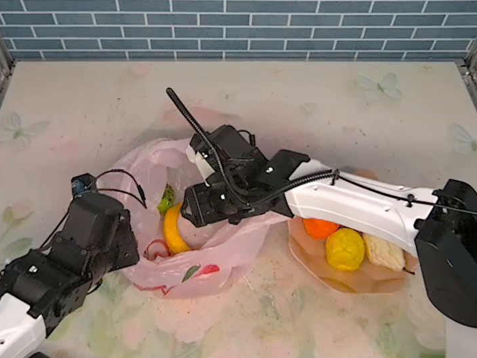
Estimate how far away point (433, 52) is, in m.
1.262
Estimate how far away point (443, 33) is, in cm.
121.3
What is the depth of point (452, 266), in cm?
48.2
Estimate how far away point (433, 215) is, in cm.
51.5
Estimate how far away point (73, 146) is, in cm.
107.6
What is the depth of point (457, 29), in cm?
120.5
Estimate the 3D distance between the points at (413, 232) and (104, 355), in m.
0.567
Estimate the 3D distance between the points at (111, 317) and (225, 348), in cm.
20.1
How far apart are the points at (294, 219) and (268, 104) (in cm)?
53.8
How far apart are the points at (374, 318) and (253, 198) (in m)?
0.382
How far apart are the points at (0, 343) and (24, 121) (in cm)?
69.7
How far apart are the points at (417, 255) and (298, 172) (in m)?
0.185
